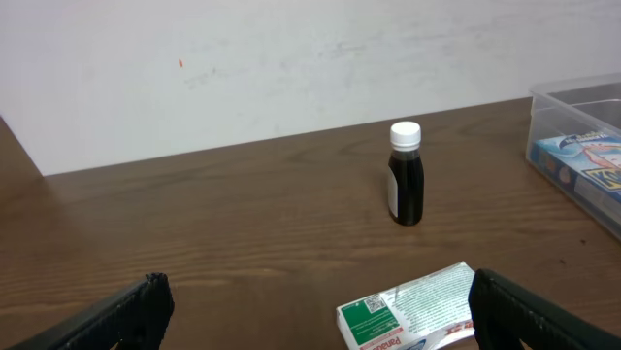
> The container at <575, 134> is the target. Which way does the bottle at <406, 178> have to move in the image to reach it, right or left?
Right
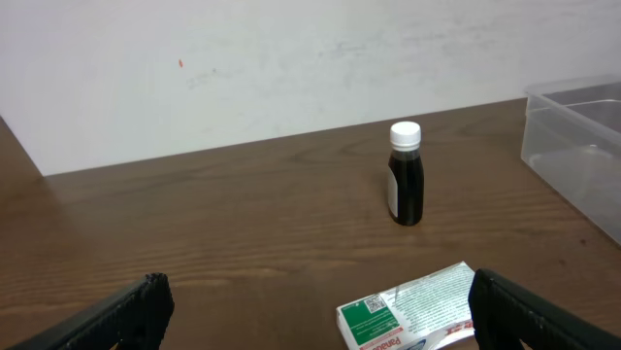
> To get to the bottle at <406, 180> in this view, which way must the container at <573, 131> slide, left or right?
Left
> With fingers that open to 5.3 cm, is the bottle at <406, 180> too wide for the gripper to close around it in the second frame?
No
